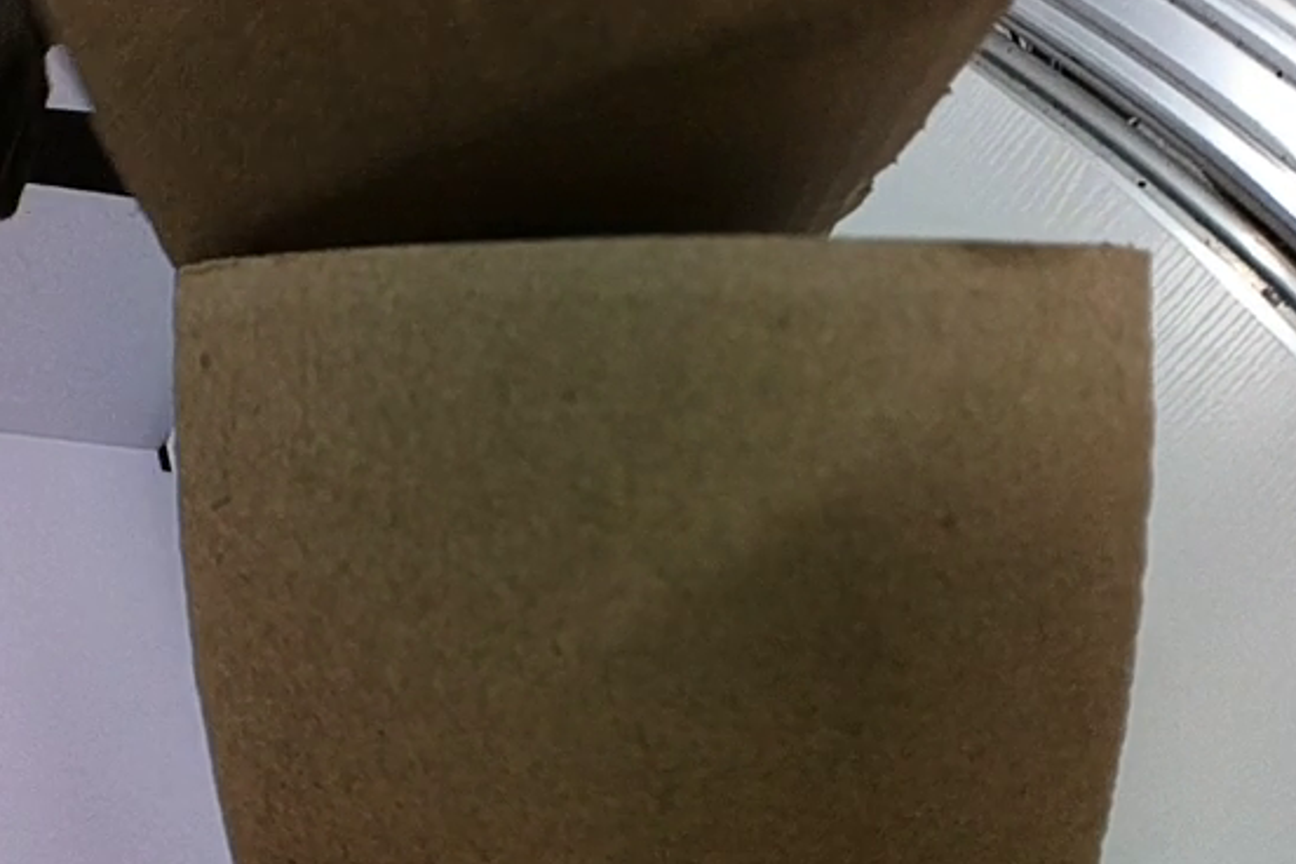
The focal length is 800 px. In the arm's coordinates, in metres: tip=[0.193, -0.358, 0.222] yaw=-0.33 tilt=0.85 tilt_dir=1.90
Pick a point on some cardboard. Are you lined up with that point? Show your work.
Cardboard: pixel (667, 597)
Spot straight below the gripper: (682, 797)
Error right in the image ~ 0.028 m
Error up in the image ~ 0.030 m
Image right, in the arm's axes = (cos(yaw), sin(yaw)) = (cos(-0.33), sin(-0.33)) = (0.946, -0.324)
Image up, in the arm's axes = (-sin(yaw), cos(yaw)) = (0.324, 0.946)
Move = error right * image right + error up * image up = 0.028 * (0.946, -0.324) + 0.030 * (0.324, 0.946) = (0.036, 0.019) m
Goal = tip + move = (0.193, -0.358) + (0.036, 0.019) = (0.229, -0.339) m
Length of the move = sqrt(0.036**2 + 0.019**2) = 0.041 m
Lined up (within 0.02 m)? 0.041 >= 0.02, so no
